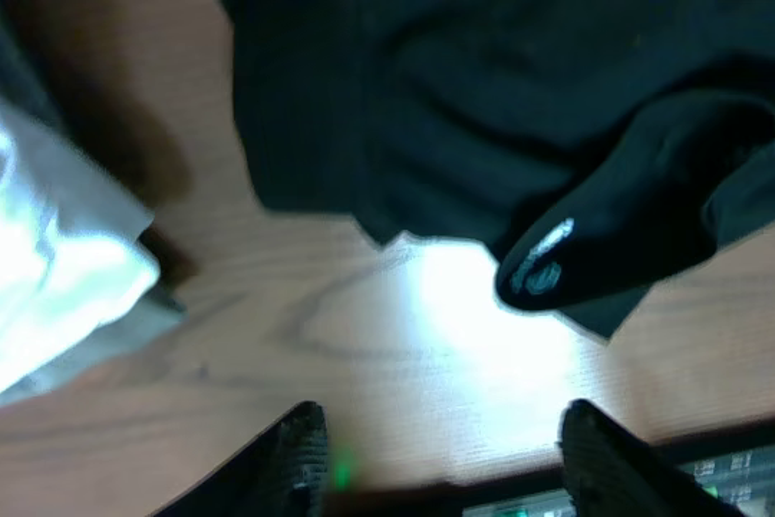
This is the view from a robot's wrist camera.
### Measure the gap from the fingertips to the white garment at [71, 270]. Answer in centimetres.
16.8

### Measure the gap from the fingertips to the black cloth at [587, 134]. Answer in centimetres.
17.6

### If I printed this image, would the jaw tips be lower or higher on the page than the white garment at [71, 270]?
lower

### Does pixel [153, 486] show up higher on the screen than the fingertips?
no

